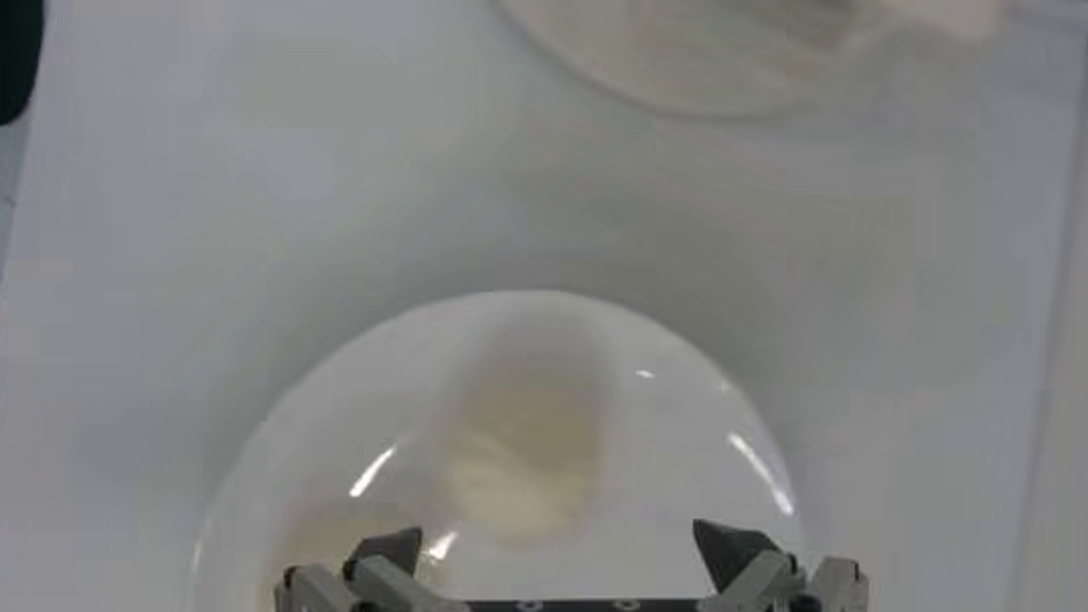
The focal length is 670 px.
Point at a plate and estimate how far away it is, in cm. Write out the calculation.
Position in the image: (325, 446)
Opposite edges: (193, 582), (737, 389)
Apparent size = sqrt((737 - 193)**2 + (582 - 389)**2) = 577 px
True size ~ 27.5 cm
Depth = focal length * true size / apparent size = 670 * 27.5 / 577 = 31.9 cm
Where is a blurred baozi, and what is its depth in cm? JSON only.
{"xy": [523, 465], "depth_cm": 34.2}
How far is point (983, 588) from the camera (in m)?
0.422
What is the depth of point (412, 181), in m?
0.331
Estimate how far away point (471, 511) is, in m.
0.337
